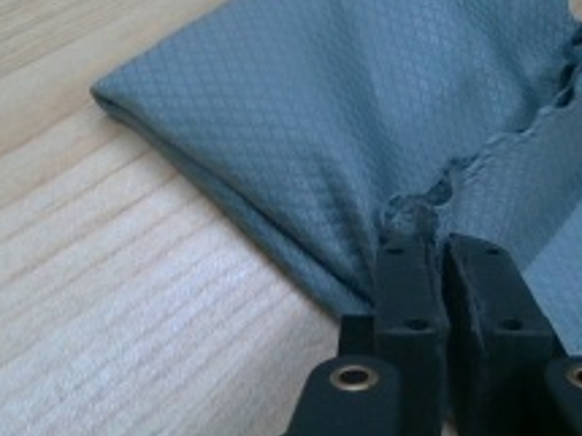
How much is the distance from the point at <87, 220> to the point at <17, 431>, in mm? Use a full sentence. The distance of the point at <87, 220> from the point at <17, 431> is about 43 millimeters.
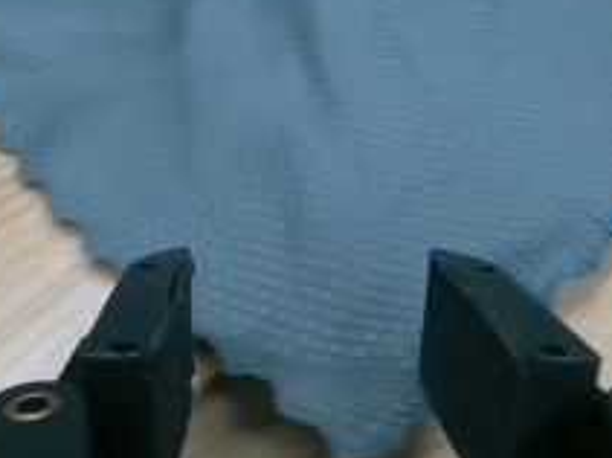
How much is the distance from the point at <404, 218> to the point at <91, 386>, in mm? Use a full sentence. The distance of the point at <404, 218> from the point at <91, 386> is about 66 millimeters.
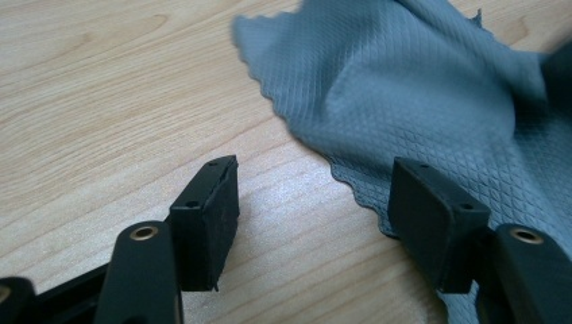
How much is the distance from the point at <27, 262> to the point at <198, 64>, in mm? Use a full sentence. The distance of the point at <27, 262> from the point at <198, 64> is about 107 millimeters.
